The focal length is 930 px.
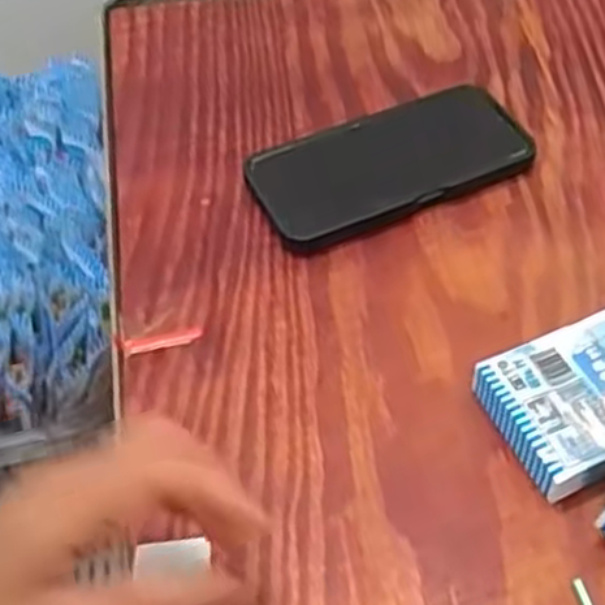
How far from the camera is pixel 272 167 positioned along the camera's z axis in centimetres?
55.8

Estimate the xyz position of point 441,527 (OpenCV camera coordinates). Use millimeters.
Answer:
(62, 100, 417)

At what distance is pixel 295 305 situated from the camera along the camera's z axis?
0.502 meters

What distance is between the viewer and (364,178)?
544 millimetres

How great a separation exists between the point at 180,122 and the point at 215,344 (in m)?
0.184

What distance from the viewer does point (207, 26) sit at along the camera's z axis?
67.4cm

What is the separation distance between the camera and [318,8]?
26.76 inches

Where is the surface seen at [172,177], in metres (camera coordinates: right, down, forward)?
(-0.079, -0.076, 0.573)

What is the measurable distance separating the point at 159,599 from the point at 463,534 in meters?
0.154

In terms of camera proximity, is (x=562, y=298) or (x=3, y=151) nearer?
(x=562, y=298)

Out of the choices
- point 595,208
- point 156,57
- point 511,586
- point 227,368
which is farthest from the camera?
point 156,57

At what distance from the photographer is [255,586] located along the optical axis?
399mm

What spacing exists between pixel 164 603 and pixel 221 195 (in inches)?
11.54

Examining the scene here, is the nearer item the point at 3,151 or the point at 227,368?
the point at 227,368

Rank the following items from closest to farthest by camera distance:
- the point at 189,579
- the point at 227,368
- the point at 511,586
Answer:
the point at 189,579 → the point at 511,586 → the point at 227,368

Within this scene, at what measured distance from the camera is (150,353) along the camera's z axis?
487mm

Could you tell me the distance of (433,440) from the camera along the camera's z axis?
1.465ft

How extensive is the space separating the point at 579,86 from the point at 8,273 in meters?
0.388

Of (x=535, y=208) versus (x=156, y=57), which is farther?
(x=156, y=57)

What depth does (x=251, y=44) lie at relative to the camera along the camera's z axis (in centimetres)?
65.6

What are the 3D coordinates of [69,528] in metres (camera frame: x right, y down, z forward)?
(-0.076, 0.074, 0.316)

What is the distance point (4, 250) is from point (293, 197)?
194mm

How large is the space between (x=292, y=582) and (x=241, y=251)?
19.5 centimetres
